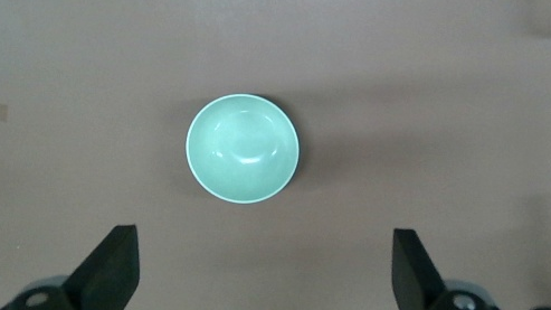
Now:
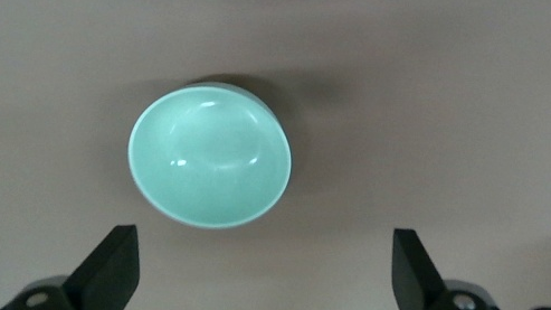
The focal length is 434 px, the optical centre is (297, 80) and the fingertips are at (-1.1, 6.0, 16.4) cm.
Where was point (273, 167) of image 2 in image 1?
[285, 159]
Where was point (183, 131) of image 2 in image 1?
[224, 129]
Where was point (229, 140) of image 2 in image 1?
[255, 138]
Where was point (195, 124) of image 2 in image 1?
[231, 125]
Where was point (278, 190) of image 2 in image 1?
[288, 176]
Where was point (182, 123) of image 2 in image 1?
[223, 123]
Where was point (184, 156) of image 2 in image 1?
[223, 149]
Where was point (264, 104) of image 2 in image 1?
[282, 112]
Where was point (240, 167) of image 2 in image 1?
[261, 160]
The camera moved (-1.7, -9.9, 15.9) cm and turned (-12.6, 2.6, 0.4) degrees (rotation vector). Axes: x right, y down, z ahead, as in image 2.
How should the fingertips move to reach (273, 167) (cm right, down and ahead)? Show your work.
In image 1: (285, 159)
Lens distortion: small
Without the rotation = (285, 159) rotated by (12.6, -2.6, -0.4) degrees = (266, 63)
Disparity in y = 63 - 167 = -104 px
Pixels from centre = 63 - 80 = -17 px
Depth = (focal length × move down - pixels from centre × move ahead) / disparity = (434 × (-9.9) - (-17) × 15.9) / (-104) = (-4296.6 - (-270.3)) / (-104) = -4026.3 / (-104) = 38.7 cm
Right of the camera = (x - centre x) × depth / focal length = (273 - 297) × 38.7 / 434 = -2.1 cm
Down from the camera = (y - centre y) × depth / focal length = (167 - 80) × 38.7 / 434 = 7.8 cm
Offset = (right, down, depth) - fingertips = (-2.1, 7.8, 38.7) - (-1.1, 6.0, 16.4) = (-1.0, 1.8, 22.3) cm
Between the fingers? no
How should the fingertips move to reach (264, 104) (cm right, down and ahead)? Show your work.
In image 1: (282, 112)
Lens distortion: small
Without the rotation = (282, 112) rotated by (12.6, -2.6, -0.4) degrees = (262, 16)
Disparity in y = 16 - 104 = -88 px
Pixels from centre = 16 - 80 = -64 px
Depth = (focal length × move down - pixels from centre × move ahead) / disparity = (434 × (-9.9) - (-64) × 15.9) / (-88) = (-4296.6 - (-1017.6)) / (-88) = -3279 / (-88) = 37.3 cm
Right of the camera = (x - centre x) × depth / focal length = (264 - 297) × 37.3 / 434 = -2.8 cm
Down from the camera = (y - centre y) × depth / focal length = (104 - 80) × 37.3 / 434 = 2.1 cm
Offset = (right, down, depth) - fingertips = (-2.8, 2.1, 37.3) - (-1.1, 6.0, 16.4) = (-1.7, -3.9, 20.9) cm
Between the fingers? no
